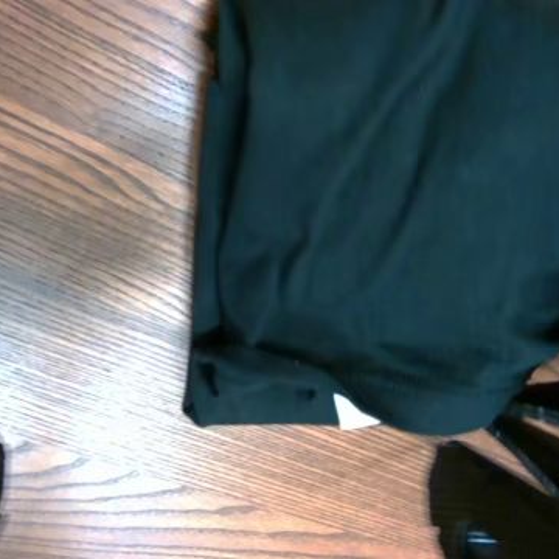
Is a left pan the correct fix for the black fabric at pixel (434, 131) being off-centre?
no
If this photo were printed on thin paper and viewed from the back against a light, which side would the black fabric at pixel (434, 131) be on, left or right?
left
